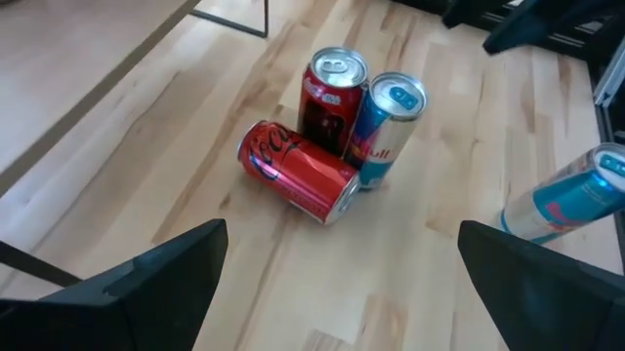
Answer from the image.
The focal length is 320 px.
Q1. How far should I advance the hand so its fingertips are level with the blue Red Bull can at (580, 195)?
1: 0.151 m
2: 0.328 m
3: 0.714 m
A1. 1: 0.151 m

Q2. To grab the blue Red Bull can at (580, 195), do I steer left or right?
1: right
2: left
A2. 1: right

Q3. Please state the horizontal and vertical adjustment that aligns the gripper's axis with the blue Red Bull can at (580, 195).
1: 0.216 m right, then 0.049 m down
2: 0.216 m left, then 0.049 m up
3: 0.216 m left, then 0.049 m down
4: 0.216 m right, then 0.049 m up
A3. 1: 0.216 m right, then 0.049 m down

